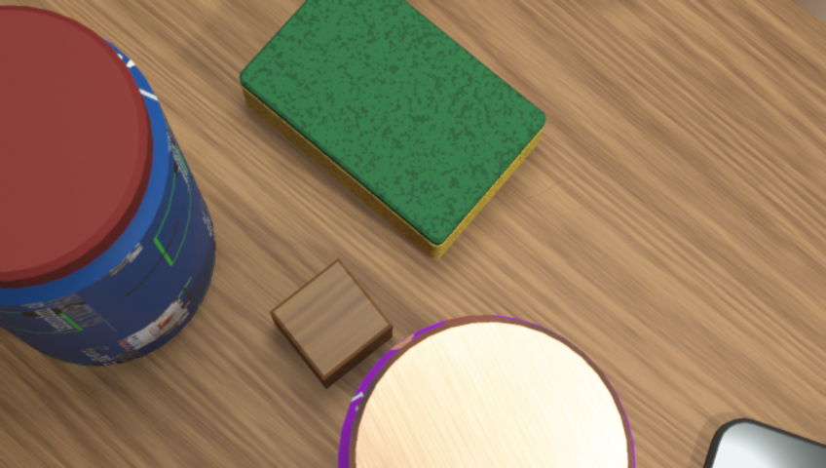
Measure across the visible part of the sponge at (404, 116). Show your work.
True size ≈ 9.2 cm
Endpoints: (288, 20), (495, 192)
Size in the image = √((495 - 288)² + (192 - 20)²) = 269 px
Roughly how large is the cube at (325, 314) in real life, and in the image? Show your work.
True size ≈ 3.2 cm
Endpoints: (303, 286), (361, 360)
Size in the image = √((361 - 303)² + (360 - 286)²) = 94 px
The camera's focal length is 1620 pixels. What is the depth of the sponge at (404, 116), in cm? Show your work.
Distance from the camera = focal length · true size / size in the image = 1620 · 9.2 / 269 = 55.4 cm
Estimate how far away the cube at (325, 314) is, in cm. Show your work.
Distance from the camera = focal length · true size / size in the image = 1620 · 3.2 / 94 = 55.1 cm
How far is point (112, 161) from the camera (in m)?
0.415
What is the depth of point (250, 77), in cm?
54.8
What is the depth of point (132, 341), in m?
0.522
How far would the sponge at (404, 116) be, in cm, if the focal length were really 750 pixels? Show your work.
Distance from the camera = focal length · true size / size in the image = 750 · 9.2 / 269 = 25.7 cm
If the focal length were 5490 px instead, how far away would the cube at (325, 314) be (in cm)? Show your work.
Distance from the camera = focal length · true size / size in the image = 5490 · 3.2 / 94 = 186.9 cm
